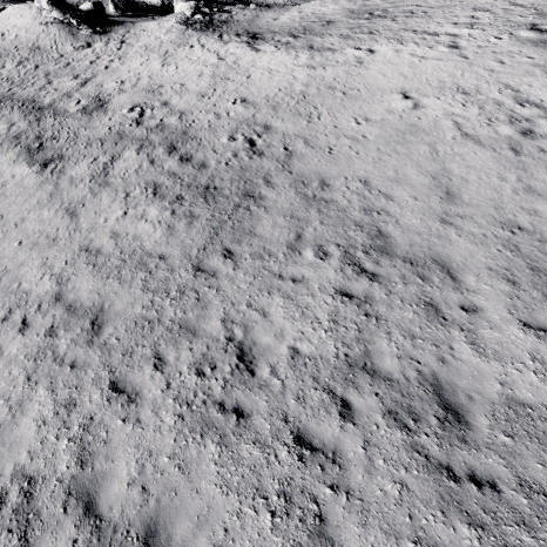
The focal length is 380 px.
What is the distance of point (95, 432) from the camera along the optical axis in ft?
22.6

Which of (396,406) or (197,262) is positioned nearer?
(396,406)

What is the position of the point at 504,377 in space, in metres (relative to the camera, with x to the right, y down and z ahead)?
(4.52, 2.08, 7.68)

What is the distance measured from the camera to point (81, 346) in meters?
8.63

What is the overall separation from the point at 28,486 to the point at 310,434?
5128 mm

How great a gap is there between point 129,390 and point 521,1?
3558cm

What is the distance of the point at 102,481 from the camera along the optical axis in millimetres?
6139

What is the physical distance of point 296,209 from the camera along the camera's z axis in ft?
42.1

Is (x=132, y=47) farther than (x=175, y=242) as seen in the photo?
Yes

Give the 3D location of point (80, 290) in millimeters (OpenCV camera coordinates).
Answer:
(-5509, 494, 10267)

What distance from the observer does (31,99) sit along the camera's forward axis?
24093 millimetres

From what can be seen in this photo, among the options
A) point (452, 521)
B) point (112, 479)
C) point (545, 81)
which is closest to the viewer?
point (452, 521)

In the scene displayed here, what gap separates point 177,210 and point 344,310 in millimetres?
7086

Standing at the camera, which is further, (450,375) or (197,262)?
(197,262)

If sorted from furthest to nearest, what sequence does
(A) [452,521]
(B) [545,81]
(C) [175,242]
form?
(B) [545,81], (C) [175,242], (A) [452,521]

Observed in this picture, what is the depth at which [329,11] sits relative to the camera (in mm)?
38162

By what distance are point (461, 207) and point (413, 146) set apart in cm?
441

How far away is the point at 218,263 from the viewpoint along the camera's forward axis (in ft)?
35.6

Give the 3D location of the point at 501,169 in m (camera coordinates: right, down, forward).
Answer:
(7.91, -3.57, 14.13)

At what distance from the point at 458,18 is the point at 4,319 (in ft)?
107

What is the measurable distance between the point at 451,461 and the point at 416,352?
2.36 m

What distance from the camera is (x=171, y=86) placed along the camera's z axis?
23.6 meters

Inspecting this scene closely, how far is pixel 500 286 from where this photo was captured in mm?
9672
